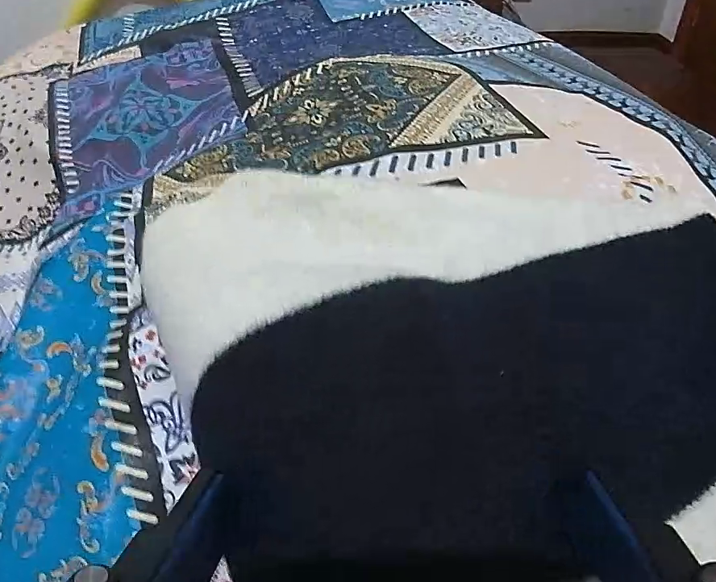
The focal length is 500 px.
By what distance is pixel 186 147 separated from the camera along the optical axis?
1.259ft

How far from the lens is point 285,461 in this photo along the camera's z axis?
11.6 centimetres

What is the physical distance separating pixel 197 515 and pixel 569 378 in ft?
0.333

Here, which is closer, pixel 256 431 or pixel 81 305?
pixel 256 431

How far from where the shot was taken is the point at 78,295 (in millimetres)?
243

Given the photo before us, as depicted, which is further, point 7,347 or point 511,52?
point 511,52

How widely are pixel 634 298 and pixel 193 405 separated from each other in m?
0.142

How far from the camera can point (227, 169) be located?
284 mm

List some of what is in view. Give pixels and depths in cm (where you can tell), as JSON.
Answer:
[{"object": "fluffy white garment", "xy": [373, 246]}, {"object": "broad dark navy band", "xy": [470, 383]}, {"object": "patterned blue patchwork bedspread", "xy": [27, 407], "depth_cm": 20.8}]

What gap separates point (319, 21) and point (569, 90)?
0.318m

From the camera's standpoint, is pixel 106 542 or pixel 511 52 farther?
pixel 511 52

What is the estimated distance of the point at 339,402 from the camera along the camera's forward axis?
123mm

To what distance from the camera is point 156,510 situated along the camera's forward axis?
0.566 ft

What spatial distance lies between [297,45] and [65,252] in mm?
355

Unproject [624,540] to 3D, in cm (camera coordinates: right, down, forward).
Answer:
(4.8, 4.5, 7.2)

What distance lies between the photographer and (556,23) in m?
1.643

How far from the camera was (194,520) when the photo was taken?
86 mm

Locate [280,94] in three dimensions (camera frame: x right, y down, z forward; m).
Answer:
(-0.062, -0.153, 0.363)
